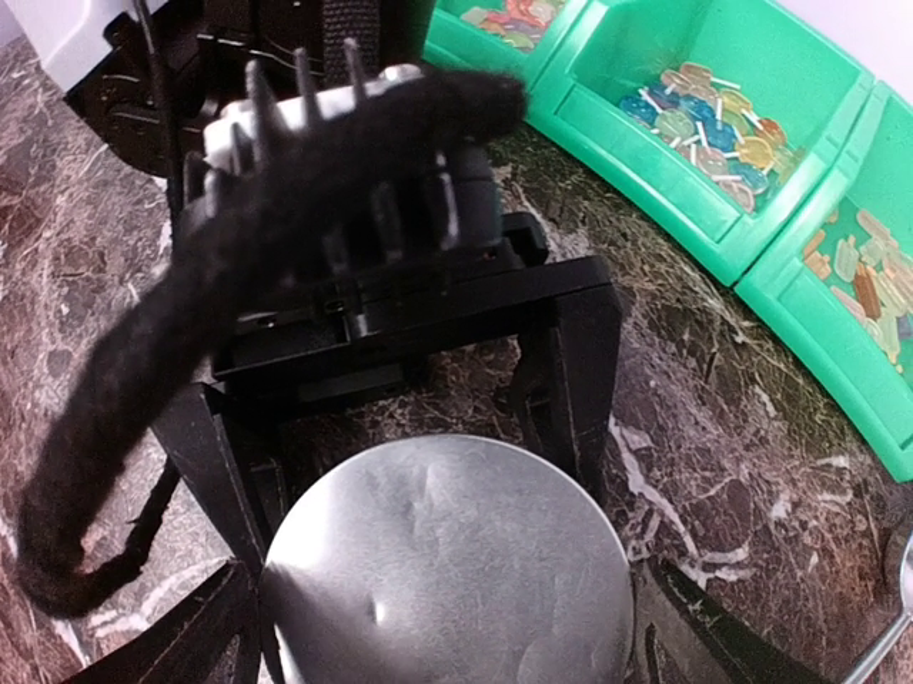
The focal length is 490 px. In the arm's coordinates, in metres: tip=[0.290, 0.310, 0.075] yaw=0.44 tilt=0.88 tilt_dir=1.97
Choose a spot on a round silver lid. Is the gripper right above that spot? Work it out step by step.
Round silver lid: at (442, 559)
Spot straight below the gripper: (444, 590)
Error right in the image ≈ 0.000 m
Error up in the image ≈ 0.007 m
Image right, in the arm's axes = (cos(yaw), sin(yaw)) = (cos(0.44), sin(0.44)) = (0.905, 0.426)
Image up, in the arm's axes = (-sin(yaw), cos(yaw)) = (-0.426, 0.905)
Move = error right * image right + error up * image up = 0.000 * (0.905, 0.426) + 0.007 * (-0.426, 0.905) = (-0.003, 0.006) m
Goal = tip + move = (0.290, 0.310) + (-0.003, 0.006) = (0.287, 0.316) m
Distance to move = sqrt((-0.003)^2 + 0.006^2) = 0.007 m
Lined up (within 0.02 m)? 0.007 < 0.02, so yes
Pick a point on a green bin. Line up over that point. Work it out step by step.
Green bin: at (772, 281)
Spot straight below the gripper: (444, 590)
Error right in the image ≈ 0.130 m
Error up in the image ≈ 0.097 m
Image right, in the arm's axes = (cos(yaw), sin(yaw)) = (cos(0.44), sin(0.44)) = (0.905, 0.426)
Image up, in the arm's axes = (-sin(yaw), cos(yaw)) = (-0.426, 0.905)
Move = error right * image right + error up * image up = 0.130 * (0.905, 0.426) + 0.097 * (-0.426, 0.905) = (0.076, 0.143) m
Goal = tip + move = (0.290, 0.310) + (0.076, 0.143) = (0.366, 0.453) m
Distance to move = sqrt(0.076^2 + 0.143^2) = 0.162 m
Lined up to begin with (within 0.02 m)? 0.162 >= 0.02, so no
